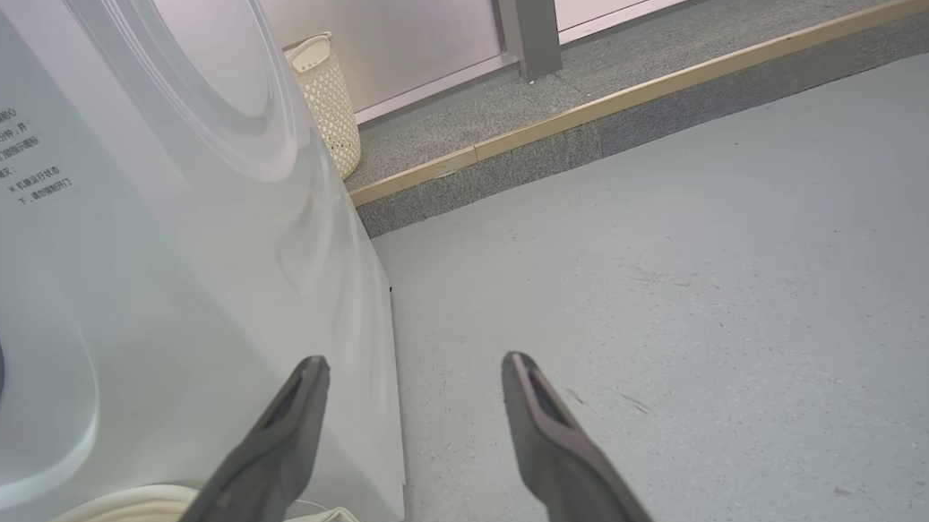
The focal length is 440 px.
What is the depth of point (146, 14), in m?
0.26
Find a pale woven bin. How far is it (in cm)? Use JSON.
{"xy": [312, 56], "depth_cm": 77.9}
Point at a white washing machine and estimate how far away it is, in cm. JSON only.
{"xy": [108, 253], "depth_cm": 22.8}
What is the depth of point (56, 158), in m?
0.20
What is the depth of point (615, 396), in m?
0.51
